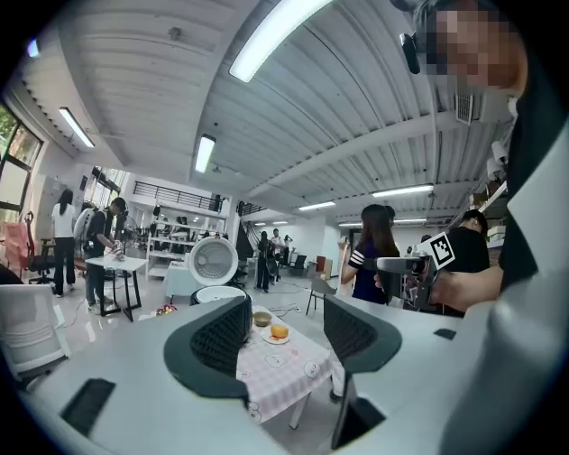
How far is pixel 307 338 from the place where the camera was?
59.7 cm

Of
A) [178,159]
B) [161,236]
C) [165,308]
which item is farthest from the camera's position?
[161,236]

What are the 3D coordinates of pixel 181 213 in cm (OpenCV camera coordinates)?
(-285.9, -40.3, 326.4)

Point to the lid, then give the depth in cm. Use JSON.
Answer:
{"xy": [215, 261], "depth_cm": 67.9}

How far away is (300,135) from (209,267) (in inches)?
84.93

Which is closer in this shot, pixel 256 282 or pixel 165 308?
pixel 165 308

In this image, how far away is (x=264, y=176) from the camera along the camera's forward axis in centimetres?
328.3

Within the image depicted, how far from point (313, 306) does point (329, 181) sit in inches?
114.68

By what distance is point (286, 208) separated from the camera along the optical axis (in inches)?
196.12

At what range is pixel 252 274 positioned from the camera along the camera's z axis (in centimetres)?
386.5

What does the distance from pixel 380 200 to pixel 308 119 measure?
10.629 feet

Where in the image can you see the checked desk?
(288, 370)

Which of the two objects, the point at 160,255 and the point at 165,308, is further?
the point at 160,255

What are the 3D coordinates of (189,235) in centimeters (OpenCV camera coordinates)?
(-245.5, 19.1, 311.8)

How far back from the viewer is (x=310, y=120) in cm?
157.7

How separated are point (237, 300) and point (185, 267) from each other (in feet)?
8.45

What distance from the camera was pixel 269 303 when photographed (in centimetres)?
268.0

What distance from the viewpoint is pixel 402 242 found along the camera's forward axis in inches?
159.29

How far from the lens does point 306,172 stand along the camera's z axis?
102.91 inches
